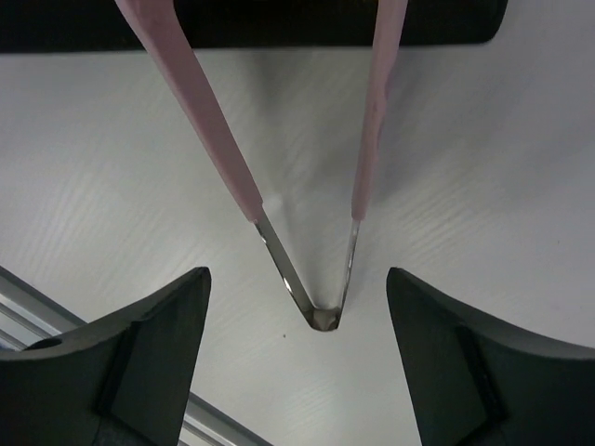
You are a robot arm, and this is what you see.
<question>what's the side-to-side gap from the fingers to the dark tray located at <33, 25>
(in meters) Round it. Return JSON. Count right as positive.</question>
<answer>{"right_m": -0.09}</answer>
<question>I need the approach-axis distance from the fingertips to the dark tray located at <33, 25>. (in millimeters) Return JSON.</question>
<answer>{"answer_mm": 59}</answer>
